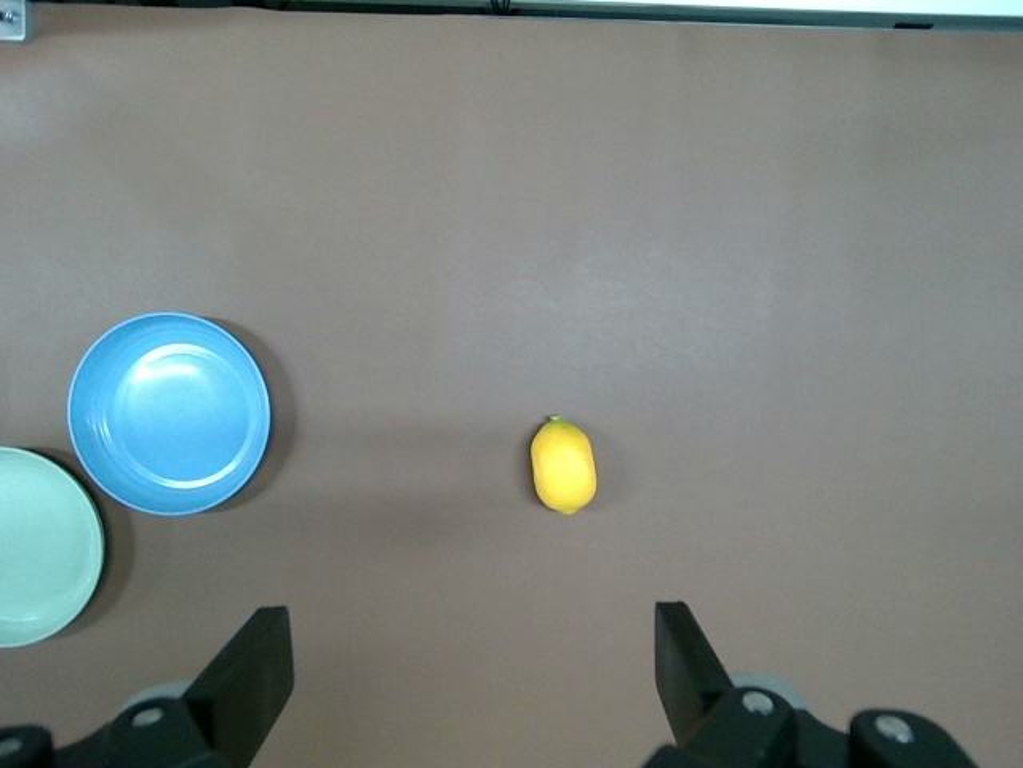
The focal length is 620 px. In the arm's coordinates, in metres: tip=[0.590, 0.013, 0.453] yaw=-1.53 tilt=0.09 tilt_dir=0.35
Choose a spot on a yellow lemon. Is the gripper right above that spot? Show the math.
Yellow lemon: at (565, 464)
Spot straight below the gripper: (513, 432)
Error right in the image: about 0.048 m
Error up in the image: about -0.024 m
Image right, in the arm's axes = (cos(yaw), sin(yaw)) = (cos(-1.53), sin(-1.53)) = (0.041, -0.999)
Image up, in the arm's axes = (-sin(yaw), cos(yaw)) = (0.999, 0.041)
Move = error right * image right + error up * image up = 0.048 * (0.041, -0.999) + (-0.024) * (0.999, 0.041) = (-0.022, -0.049) m
New position = tip + move = (0.590, 0.013) + (-0.022, -0.049) = (0.568, -0.036) m
Distance to move = sqrt((-0.022)^2 + (-0.049)^2) = 0.054 m
Lined up (within 0.02 m)? 0.054 >= 0.02, so no
